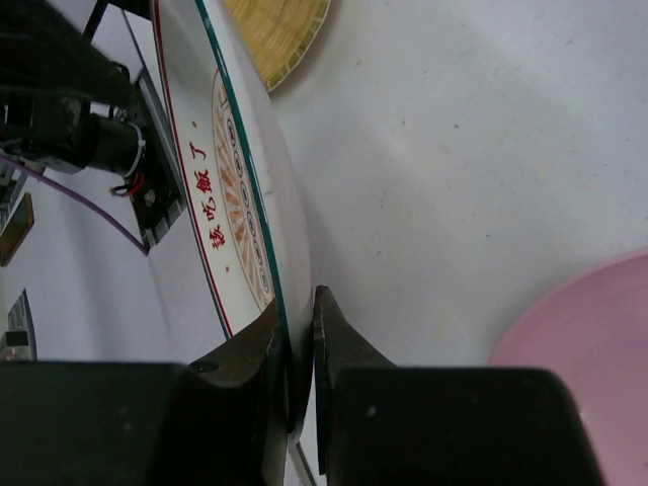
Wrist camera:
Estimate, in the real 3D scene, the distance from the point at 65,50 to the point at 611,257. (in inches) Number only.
9.7

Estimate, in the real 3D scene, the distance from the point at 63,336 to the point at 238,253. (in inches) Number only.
22.0

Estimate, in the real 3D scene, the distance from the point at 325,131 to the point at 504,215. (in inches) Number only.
5.9

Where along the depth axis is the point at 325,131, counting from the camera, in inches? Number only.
12.0

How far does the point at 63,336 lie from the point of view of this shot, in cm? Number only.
60.5

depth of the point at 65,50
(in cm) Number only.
15.0

